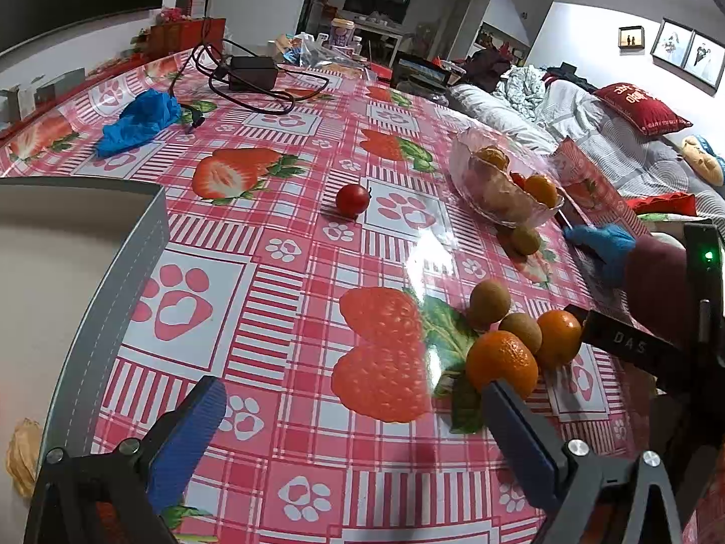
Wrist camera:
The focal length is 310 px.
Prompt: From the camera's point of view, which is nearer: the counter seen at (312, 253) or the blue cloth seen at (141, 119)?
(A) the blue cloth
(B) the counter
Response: B

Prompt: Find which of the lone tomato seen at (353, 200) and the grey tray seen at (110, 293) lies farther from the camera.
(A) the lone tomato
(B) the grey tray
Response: A

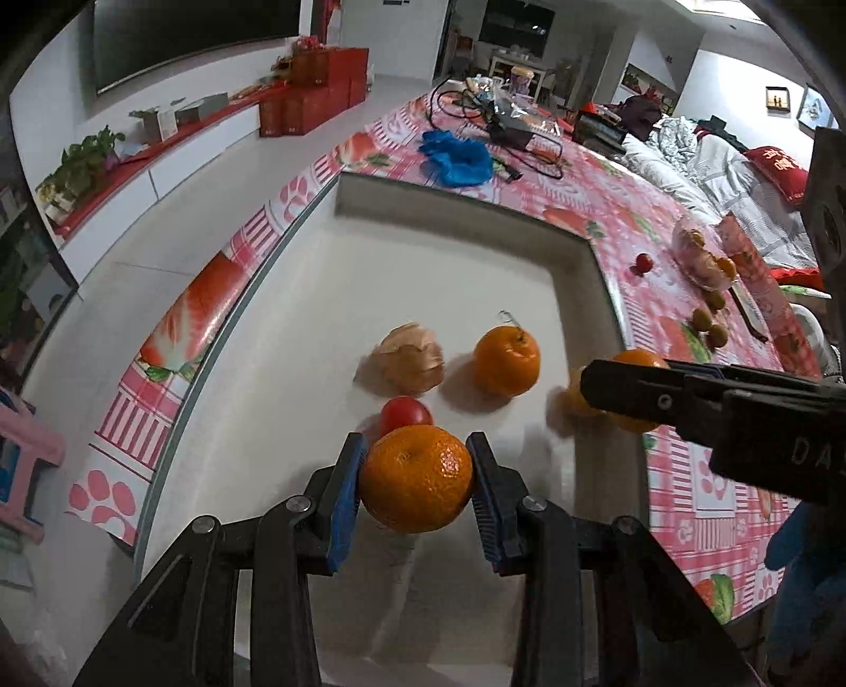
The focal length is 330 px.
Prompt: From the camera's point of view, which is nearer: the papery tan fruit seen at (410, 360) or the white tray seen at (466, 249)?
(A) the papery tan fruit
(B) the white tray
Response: A

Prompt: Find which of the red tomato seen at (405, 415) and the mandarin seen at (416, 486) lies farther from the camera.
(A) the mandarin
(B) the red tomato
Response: B

